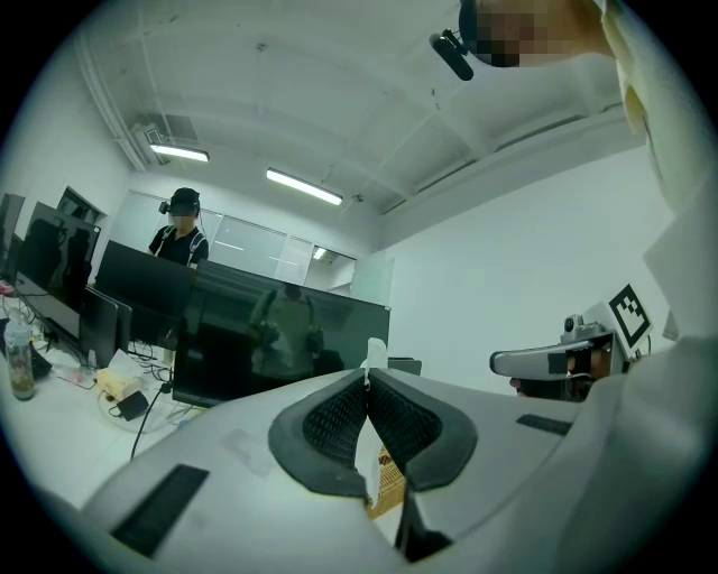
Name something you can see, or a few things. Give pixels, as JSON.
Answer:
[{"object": "tissue", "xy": [368, 453]}, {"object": "person", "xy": [180, 229]}]

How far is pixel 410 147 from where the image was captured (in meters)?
1.99

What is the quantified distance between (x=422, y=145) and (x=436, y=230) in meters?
1.28

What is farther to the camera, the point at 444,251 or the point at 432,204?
the point at 432,204

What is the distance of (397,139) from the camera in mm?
1891

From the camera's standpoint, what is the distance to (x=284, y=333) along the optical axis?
0.41 meters

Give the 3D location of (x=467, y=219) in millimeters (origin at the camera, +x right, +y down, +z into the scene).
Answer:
(1189, -757, 1653)

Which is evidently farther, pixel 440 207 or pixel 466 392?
pixel 440 207

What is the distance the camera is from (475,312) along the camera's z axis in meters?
1.34

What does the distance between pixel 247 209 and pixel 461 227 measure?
3.16m

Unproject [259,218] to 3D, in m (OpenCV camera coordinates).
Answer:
(-1.693, -1.139, 2.462)

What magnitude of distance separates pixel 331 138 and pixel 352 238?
1782 mm

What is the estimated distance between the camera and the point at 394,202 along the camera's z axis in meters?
3.32

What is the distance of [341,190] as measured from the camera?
2.95 meters

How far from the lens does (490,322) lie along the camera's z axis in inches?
46.90

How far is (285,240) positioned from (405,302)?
85.70 inches

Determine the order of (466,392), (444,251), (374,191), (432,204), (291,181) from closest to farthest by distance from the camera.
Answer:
(466,392)
(444,251)
(291,181)
(432,204)
(374,191)

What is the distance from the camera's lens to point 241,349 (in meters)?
0.35
